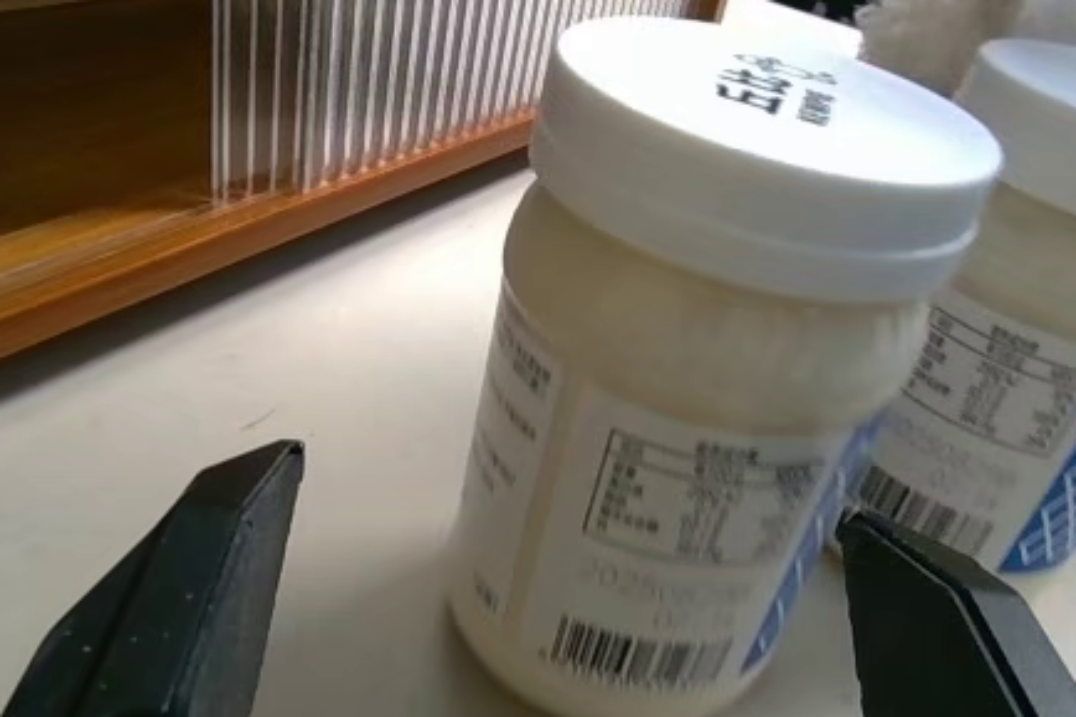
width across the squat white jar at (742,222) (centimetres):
5.3
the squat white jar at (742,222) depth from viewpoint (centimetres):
11.0
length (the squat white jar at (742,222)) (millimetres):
107
